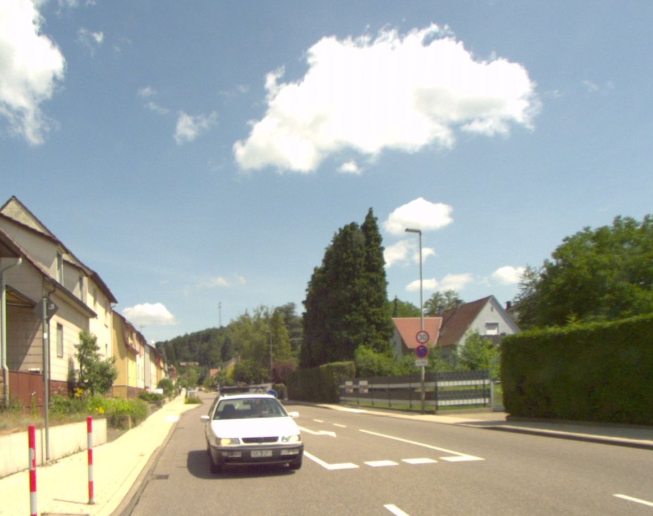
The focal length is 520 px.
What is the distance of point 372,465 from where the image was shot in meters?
9.75

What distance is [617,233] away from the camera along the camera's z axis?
5768 cm

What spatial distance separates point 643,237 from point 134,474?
5753 cm

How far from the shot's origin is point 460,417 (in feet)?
69.7

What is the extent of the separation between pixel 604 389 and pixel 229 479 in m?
10.1

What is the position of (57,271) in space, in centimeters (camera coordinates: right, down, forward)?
(-1034, 34, 1882)

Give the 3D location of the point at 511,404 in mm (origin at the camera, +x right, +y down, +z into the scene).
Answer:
(5781, 4782, 17563)

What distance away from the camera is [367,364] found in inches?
1422

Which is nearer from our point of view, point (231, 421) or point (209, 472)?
point (209, 472)

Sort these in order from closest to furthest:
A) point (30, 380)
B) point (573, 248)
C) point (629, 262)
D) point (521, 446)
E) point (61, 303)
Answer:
point (521, 446), point (30, 380), point (61, 303), point (629, 262), point (573, 248)

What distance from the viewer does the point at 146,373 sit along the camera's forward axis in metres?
55.1

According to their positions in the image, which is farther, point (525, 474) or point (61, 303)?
point (61, 303)

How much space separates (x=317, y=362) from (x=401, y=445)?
30836 mm

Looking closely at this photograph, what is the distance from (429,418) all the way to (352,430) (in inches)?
191

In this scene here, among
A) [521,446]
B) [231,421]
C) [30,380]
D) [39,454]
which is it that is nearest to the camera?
[39,454]

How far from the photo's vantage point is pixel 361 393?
36.0 meters

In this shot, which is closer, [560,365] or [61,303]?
[560,365]

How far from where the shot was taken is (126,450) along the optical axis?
11.8m

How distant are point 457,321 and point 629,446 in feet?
149

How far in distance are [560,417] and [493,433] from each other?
1801 millimetres

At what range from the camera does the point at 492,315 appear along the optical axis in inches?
2087

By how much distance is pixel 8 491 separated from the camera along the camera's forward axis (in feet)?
21.3

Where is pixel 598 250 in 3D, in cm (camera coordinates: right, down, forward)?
(2475, 16, 5693)
